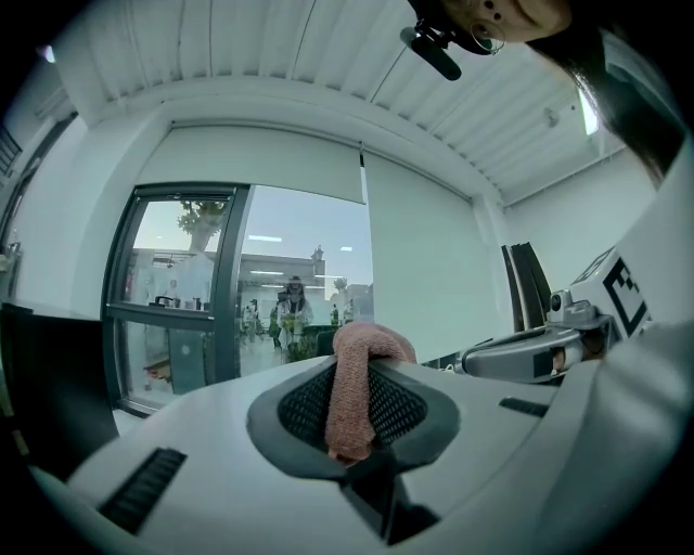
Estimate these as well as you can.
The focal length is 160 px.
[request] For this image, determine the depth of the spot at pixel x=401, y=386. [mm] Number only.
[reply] 66
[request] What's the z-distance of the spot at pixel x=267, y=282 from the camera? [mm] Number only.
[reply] 942
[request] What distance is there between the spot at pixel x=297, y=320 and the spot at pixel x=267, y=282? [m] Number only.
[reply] 0.297
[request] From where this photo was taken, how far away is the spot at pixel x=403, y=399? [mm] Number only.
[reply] 63
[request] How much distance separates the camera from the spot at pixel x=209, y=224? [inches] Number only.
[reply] 32.9
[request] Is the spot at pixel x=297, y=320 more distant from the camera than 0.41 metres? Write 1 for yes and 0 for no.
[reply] 1
